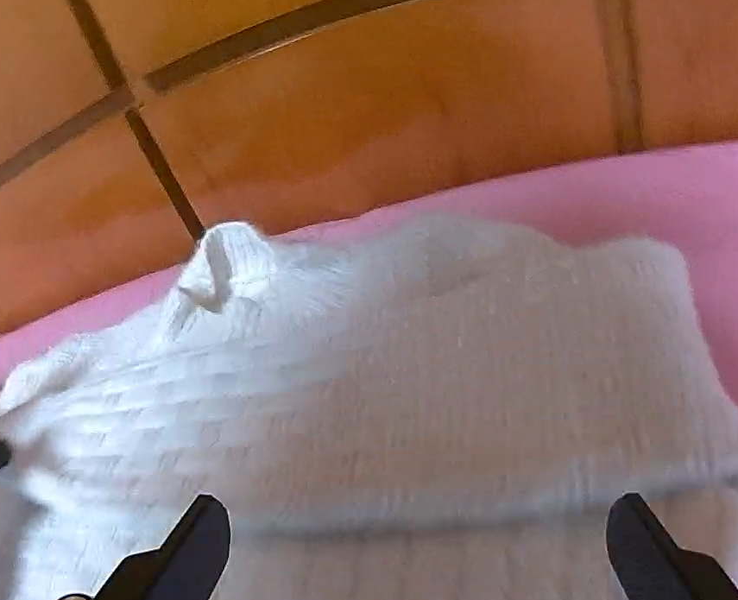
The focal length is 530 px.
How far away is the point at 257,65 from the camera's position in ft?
1.197

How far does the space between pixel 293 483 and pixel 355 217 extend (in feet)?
0.919

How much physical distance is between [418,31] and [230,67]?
0.139 m

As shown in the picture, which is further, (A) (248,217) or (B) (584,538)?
(A) (248,217)

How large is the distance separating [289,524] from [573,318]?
138mm

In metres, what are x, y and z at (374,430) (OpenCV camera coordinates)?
(0.002, 0.051, 0.203)

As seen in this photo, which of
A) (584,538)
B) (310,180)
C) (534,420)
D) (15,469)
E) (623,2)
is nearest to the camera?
(584,538)

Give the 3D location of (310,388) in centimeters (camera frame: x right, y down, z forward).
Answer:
(-2.7, 4.0, 23.9)

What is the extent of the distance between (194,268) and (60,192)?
207 millimetres

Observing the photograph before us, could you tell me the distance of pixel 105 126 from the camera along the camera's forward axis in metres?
0.390

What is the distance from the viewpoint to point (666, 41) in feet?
1.077

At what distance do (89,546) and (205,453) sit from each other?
80 mm

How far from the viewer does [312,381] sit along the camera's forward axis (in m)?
0.242

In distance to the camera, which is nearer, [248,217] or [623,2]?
[623,2]

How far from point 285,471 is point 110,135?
33.8cm

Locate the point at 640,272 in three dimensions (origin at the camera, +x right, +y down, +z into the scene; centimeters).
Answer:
(11.7, -1.5, 21.1)

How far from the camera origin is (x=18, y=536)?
23.5 centimetres

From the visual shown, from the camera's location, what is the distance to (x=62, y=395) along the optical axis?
1.027 ft

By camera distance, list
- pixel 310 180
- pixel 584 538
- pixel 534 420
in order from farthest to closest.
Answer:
pixel 310 180 → pixel 534 420 → pixel 584 538

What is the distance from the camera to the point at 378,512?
17.3cm

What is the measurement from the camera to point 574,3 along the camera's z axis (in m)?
0.323

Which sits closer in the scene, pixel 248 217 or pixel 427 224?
pixel 427 224

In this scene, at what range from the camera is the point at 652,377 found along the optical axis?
167 millimetres
